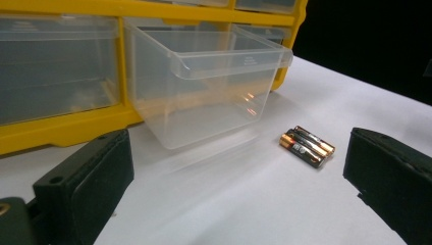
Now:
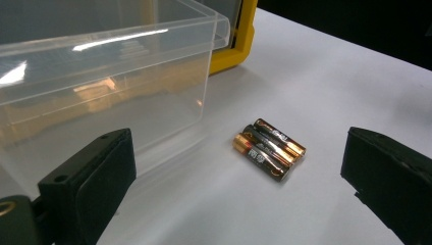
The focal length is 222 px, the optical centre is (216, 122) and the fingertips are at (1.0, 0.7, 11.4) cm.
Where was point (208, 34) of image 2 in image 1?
[275, 58]
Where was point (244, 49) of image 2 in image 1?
[279, 79]
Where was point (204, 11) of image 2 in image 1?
[273, 46]
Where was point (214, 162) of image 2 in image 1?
[267, 152]
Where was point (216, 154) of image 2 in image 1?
[267, 147]
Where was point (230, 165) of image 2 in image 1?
[279, 154]
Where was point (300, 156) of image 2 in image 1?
[330, 153]
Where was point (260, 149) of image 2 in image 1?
[301, 144]
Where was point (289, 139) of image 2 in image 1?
[322, 140]
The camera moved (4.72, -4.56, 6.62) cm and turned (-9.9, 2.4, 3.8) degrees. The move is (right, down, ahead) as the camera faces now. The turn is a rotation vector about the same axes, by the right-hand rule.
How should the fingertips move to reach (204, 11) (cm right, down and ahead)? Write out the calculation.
In image 1: (273, 46)
Lens distortion: small
With the camera's turn undone = (273, 46) rotated by (9.9, -2.4, -3.8) degrees = (261, -3)
Disparity in x = 261 - 204 = 57 px
Pixels from centre = 261 - 216 = 45 px
Depth = (focal length * move right - pixels from centre * move ahead) / disparity = (222 * 4.72 - 45 * 6.62) / 57 = (1047.84 - 297.9) / 57 = 749.94 / 57 = 13.2 cm
Right of the camera = (x - centre x) * depth / focal length = (204 - 216) * 13.2 / 222 = -0.7 cm
Down from the camera = (y - centre y) * depth / focal length = (11 - 122) * 13.2 / 222 = -6.6 cm
From the fingertips = (right, down, depth) - fingertips = (-0.7, -6.6, 13.2) - (1.0, 0.7, 11.4) = (-1.7, -7.3, 1.8) cm
Between the fingers? no
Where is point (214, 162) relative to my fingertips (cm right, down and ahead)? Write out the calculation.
In image 1: (267, 152)
Lens distortion: small
With the camera's turn undone = (267, 152) rotated by (9.9, -2.4, -3.8) degrees = (258, 110)
Disparity in y = 110 - 162 = -52 px
Pixels from centre = 110 - 122 = -12 px
Depth = (focal length * move down - pixels from centre * move ahead) / disparity = (222 * (-4.56) - (-12) * 6.62) / (-52) = (-1012.32 - (-79.44)) / (-52) = -932.88 / (-52) = 17.9 cm
Right of the camera = (x - centre x) * depth / focal length = (214 - 216) * 17.9 / 222 = -0.2 cm
Down from the camera = (y - centre y) * depth / focal length = (162 - 122) * 17.9 / 222 = 3.2 cm
From the fingertips = (right, down, depth) - fingertips = (-0.2, 3.2, 17.9) - (1.0, 0.7, 11.4) = (-1.2, 2.5, 6.5) cm
Between the fingers? no
